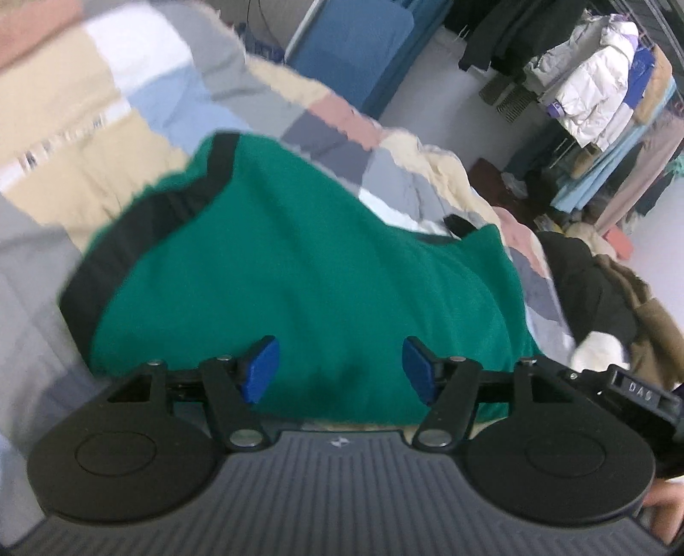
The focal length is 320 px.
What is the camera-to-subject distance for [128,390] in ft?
0.248

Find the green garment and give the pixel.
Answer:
[299,278]

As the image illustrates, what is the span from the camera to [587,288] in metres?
0.647

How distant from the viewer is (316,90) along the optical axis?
711 mm

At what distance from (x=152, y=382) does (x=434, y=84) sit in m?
2.493

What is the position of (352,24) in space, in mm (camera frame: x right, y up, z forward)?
(45, 1045, 1067)

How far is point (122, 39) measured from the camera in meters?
0.328

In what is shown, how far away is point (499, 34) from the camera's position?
951 millimetres

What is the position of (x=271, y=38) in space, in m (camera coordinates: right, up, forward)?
(-0.313, 1.029, 1.124)

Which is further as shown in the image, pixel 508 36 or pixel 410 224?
pixel 508 36

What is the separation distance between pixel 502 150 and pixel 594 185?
108.4 centimetres

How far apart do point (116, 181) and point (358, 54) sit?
4.079 feet

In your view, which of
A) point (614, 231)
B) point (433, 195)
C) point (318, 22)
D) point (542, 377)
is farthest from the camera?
point (614, 231)

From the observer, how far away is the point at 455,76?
6.340ft

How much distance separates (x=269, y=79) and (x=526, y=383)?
30.21 inches

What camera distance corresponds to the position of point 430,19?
1596mm

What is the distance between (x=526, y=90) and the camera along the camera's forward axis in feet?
4.815

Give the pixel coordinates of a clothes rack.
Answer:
(599,86)

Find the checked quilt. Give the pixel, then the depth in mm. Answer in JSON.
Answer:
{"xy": [107, 141], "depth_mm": 312}

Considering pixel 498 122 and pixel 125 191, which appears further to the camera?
pixel 498 122
